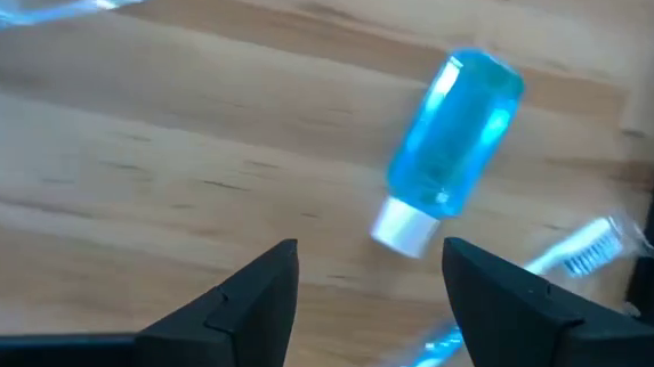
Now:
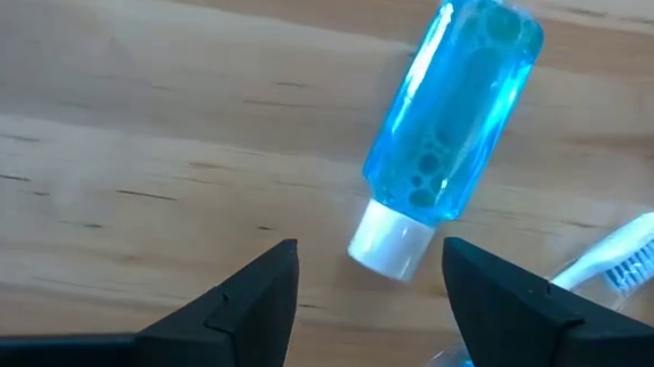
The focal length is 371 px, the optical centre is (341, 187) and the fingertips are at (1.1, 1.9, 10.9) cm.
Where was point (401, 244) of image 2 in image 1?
[414, 231]
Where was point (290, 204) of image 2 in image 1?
[330, 197]
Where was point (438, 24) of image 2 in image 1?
[446, 70]
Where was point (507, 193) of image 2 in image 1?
[495, 198]
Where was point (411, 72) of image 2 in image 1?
[425, 104]
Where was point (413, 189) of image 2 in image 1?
[425, 191]
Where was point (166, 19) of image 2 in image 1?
[246, 56]
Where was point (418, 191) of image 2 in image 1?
[428, 193]
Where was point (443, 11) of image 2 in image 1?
[451, 62]
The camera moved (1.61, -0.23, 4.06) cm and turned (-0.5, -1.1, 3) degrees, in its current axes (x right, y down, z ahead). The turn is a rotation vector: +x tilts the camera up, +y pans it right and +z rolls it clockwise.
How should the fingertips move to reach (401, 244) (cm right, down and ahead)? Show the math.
Match in image 1: (414, 231)
Lens distortion: small
Corrected for the turn = (414, 231) rotated by (0.5, 1.1, -3) degrees = (423, 224)
Parallax in x = 423 - 401 = 22 px
Pixels from centre = 423 - 341 = 82 px
Depth = (focal length * move right - pixels from centre * move ahead) / parallax = (371 * 1.61 - 82 * 4.06) / 22 = (597.31 - 332.92) / 22 = 264.39 / 22 = 12.0 cm
Right of the camera = (x - centre x) * depth / focal length = (401 - 341) * 12.0 / 371 = 1.9 cm
Down from the camera = (y - centre y) * depth / focal length = (244 - 187) * 12.0 / 371 = 1.8 cm
Offset = (right, down, depth) - fingertips = (1.9, 1.8, 12.0) - (1.1, 1.9, 10.9) = (0.8, -0.1, 1.1) cm
Would closing now pinch that exact spot? maybe
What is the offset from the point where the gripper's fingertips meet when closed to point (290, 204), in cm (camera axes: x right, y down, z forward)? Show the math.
Match in image 1: (330, 197)
Lens distortion: small
Corrected for the turn = (330, 197) rotated by (0.5, 1.1, -3) degrees = (338, 194)
Parallax in x = 338 - 290 = 48 px
Pixels from centre = 338 - 341 = -3 px
Depth = (focal length * move right - pixels from centre * move ahead) / parallax = (371 * 1.61 - (-3) * 4.06) / 48 = (597.31 - (-12.18)) / 48 = 609.49 / 48 = 12.7 cm
Right of the camera = (x - centre x) * depth / focal length = (290 - 341) * 12.7 / 371 = -1.7 cm
Down from the camera = (y - centre y) * depth / focal length = (204 - 187) * 12.7 / 371 = 0.6 cm
Offset = (right, down, depth) - fingertips = (-1.7, 0.6, 12.7) - (1.1, 1.9, 10.9) = (-2.8, -1.3, 1.8) cm
Would closing now pinch that exact spot? no
